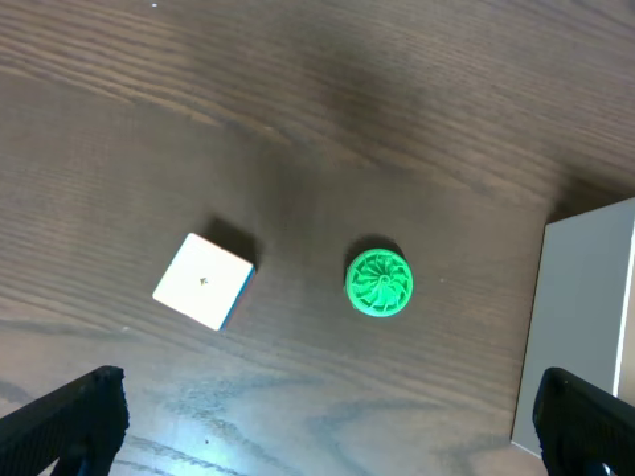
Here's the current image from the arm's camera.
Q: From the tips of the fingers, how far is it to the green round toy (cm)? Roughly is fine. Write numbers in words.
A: twenty-four centimetres
